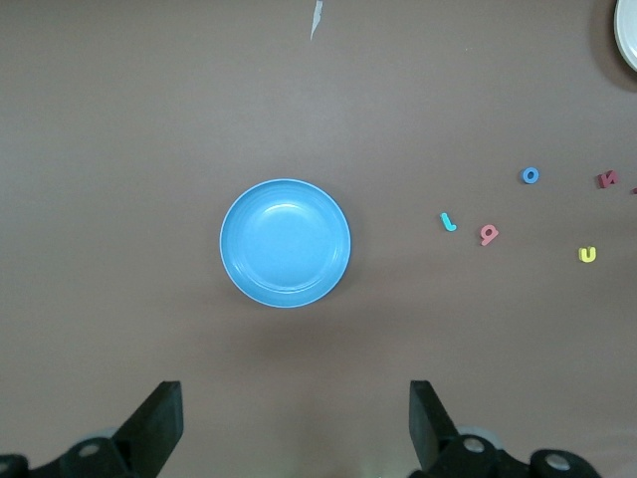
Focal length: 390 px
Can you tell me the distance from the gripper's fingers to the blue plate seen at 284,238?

about 44.3 cm

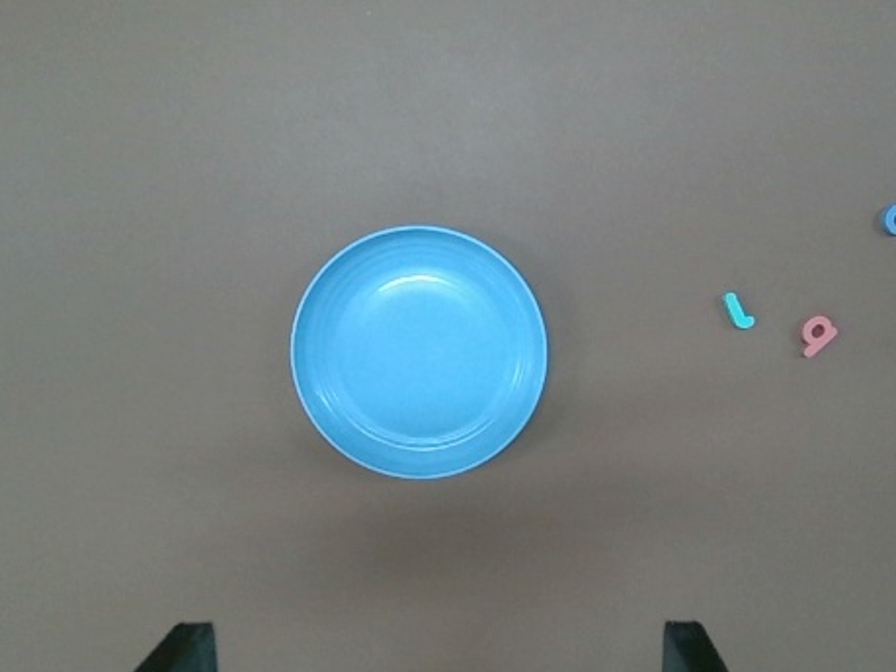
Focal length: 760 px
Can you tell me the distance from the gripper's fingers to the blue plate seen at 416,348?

about 44.3 cm

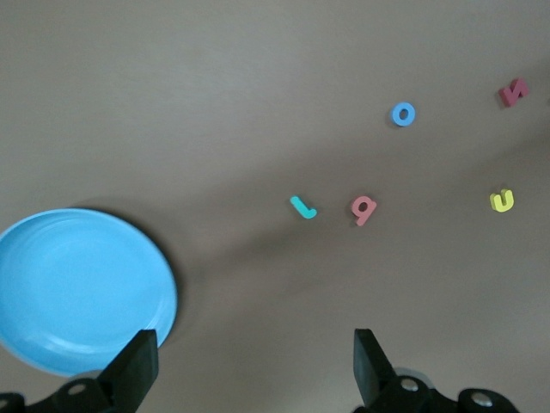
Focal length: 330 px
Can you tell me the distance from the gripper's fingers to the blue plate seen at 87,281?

about 28.5 cm

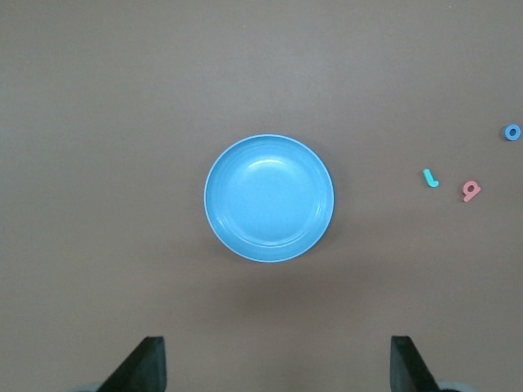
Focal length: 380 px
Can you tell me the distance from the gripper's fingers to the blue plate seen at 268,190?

about 44.2 cm

